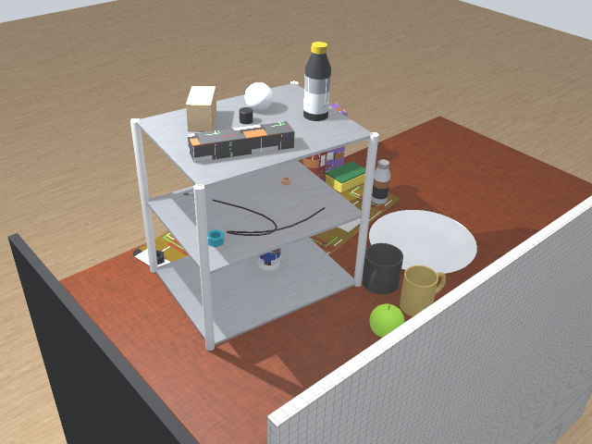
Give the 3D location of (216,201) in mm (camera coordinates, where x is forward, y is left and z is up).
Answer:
(1368, 168, 44)

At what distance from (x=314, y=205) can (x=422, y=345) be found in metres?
0.458

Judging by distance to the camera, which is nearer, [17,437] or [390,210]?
[390,210]

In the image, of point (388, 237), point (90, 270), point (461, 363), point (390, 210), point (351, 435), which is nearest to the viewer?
point (351, 435)

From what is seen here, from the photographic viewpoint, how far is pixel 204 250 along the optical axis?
3.732 feet

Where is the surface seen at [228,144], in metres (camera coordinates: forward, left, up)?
(1.138, 0.118, 0.136)

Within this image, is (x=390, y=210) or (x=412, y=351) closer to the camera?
(x=412, y=351)

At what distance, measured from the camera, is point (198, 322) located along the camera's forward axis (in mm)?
1339

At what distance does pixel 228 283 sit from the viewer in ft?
4.728

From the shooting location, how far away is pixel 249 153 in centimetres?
116.1

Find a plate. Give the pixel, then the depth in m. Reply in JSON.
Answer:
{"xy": [426, 240], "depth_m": 1.602}

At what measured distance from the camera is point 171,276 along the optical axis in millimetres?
1456

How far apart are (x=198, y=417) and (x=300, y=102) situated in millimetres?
658

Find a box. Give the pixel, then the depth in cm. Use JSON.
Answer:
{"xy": [201, 109], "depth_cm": 120.1}

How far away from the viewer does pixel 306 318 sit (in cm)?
136.9

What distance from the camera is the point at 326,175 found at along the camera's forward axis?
1.788 meters

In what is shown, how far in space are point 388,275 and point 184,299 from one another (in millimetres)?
447

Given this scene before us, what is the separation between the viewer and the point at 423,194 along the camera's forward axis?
1.780m

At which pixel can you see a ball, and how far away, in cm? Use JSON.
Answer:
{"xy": [258, 96], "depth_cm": 127.1}

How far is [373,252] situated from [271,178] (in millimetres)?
286
